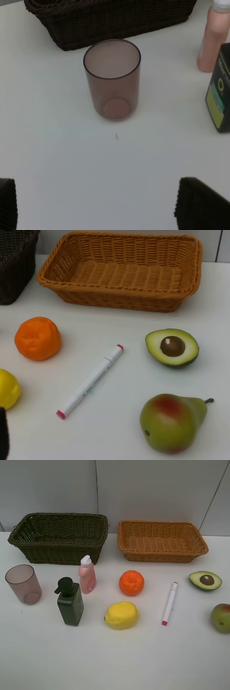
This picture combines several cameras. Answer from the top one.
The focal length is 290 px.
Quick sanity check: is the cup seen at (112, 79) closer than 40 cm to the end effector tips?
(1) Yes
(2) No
(1)
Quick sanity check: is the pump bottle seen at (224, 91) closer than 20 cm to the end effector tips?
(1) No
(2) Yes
(1)
